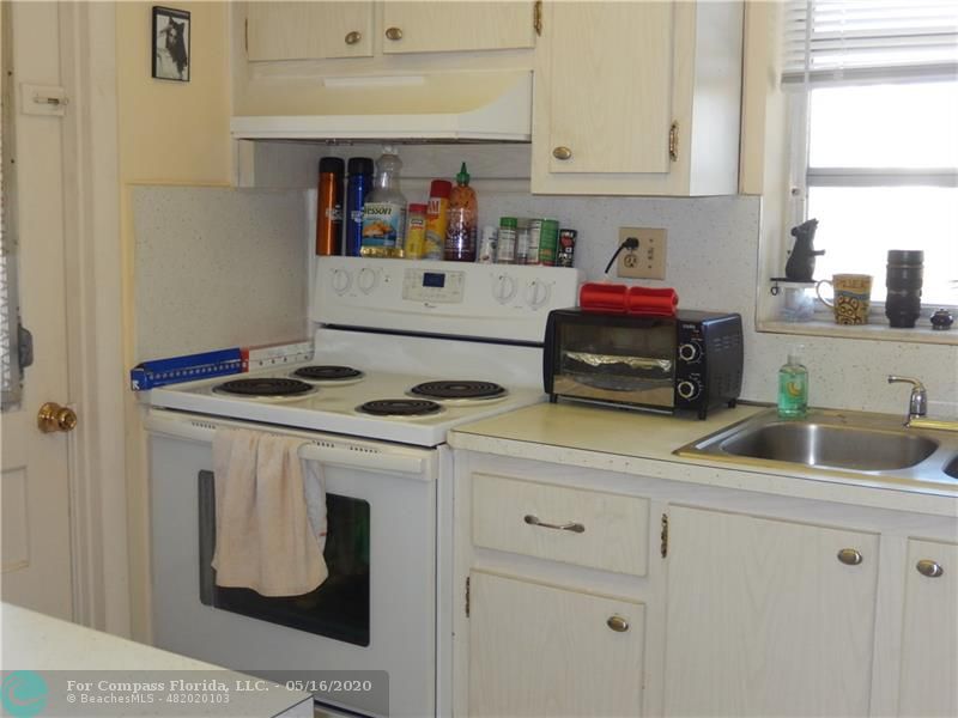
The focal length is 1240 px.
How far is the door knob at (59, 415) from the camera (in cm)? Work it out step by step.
Edge pixels: (37, 417), (77, 417)
Actual span ≈ 8.6 cm
Span in pixels = 77 - 37 = 40 px
Distance from the camera = focal length × actual span / span in pixels = 1240 × 8.6 / 40 = 266.6 cm
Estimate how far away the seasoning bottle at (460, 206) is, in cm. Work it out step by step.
Edge pixels: (464, 162), (460, 261)
Actual span ≈ 23.6 cm
Span in pixels = √((464 - 460)² + (261 - 162)²) = 99 px
Distance from the camera = focal length × actual span / span in pixels = 1240 × 23.6 / 99 = 295.6 cm
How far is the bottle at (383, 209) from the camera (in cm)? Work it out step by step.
Edge pixels: (387, 148), (381, 257)
Actual span ≈ 26.9 cm
Span in pixels = √((387 - 381)² + (257 - 148)²) = 109 px
Distance from the camera = focal length × actual span / span in pixels = 1240 × 26.9 / 109 = 306.0 cm
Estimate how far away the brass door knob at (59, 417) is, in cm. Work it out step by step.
Edge pixels: (37, 417), (77, 417)
Actual span ≈ 8.6 cm
Span in pixels = 77 - 37 = 40 px
Distance from the camera = focal length × actual span / span in pixels = 1240 × 8.6 / 40 = 266.6 cm
